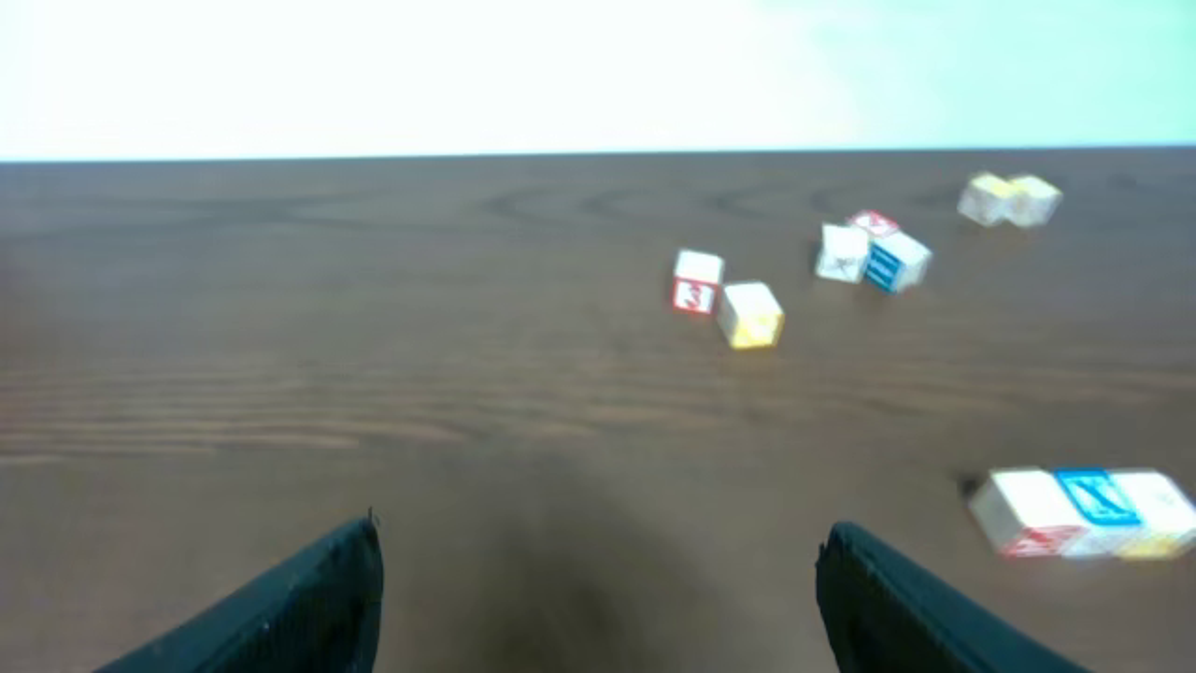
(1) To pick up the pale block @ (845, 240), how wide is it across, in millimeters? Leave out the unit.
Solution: 33
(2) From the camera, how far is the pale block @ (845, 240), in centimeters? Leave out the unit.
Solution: 44.6
